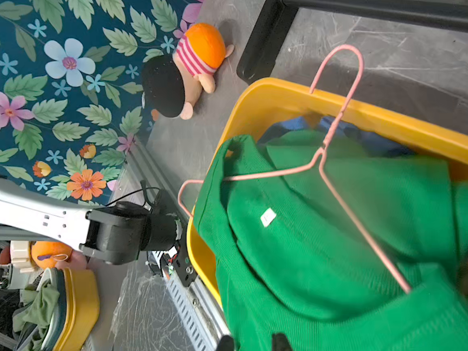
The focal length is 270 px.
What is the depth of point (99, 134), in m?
0.69
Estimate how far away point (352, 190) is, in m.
0.21
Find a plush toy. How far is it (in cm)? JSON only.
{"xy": [176, 76], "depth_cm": 49.2}
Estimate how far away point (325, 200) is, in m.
0.22
